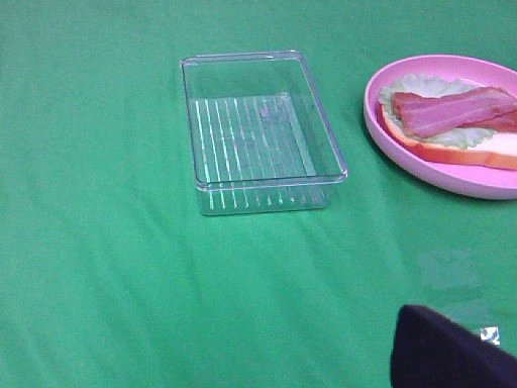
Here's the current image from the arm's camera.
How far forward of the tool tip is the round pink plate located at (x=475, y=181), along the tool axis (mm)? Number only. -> 326
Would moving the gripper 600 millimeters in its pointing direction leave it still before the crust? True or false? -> False
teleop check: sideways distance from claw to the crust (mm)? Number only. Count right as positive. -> 239
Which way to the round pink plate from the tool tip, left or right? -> right
